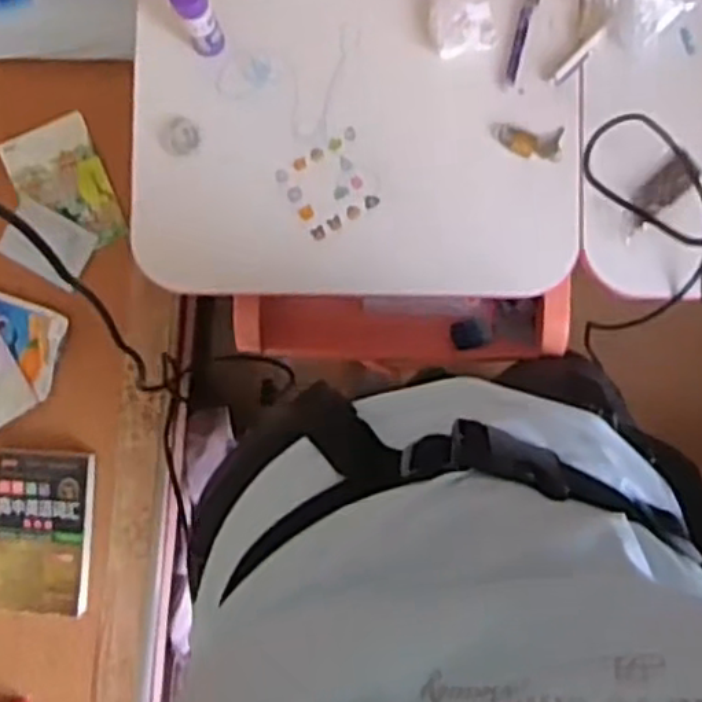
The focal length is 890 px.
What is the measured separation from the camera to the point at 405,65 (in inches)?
31.13

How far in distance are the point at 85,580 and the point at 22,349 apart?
259mm

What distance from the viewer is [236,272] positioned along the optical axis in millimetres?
798

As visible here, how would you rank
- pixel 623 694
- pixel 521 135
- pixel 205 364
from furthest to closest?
pixel 205 364
pixel 521 135
pixel 623 694

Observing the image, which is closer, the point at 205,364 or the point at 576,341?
the point at 576,341

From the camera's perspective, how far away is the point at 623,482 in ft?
1.493

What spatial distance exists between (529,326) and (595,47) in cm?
27.6

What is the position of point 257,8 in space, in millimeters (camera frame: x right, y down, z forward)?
(-85, -313, 804)

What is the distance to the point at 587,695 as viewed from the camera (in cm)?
26.8

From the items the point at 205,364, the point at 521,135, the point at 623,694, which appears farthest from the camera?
the point at 205,364

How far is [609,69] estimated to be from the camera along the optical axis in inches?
31.11

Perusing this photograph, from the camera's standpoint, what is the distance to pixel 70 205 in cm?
96.3

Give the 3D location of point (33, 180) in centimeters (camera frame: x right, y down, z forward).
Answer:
(-34.9, -18.8, 96.7)

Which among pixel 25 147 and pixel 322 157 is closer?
pixel 322 157

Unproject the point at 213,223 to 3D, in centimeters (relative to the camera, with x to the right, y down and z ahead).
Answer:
(-12.4, -11.5, 79.4)

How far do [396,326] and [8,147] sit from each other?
0.474 meters

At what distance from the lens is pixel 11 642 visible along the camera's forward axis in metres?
0.949

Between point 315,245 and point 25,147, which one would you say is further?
point 25,147

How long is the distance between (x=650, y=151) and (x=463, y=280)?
0.196 metres

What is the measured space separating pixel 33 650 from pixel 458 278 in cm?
60.2

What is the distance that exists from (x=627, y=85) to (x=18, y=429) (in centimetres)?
70.8

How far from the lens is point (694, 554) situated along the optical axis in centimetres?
42.8

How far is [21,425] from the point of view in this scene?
95.5 centimetres
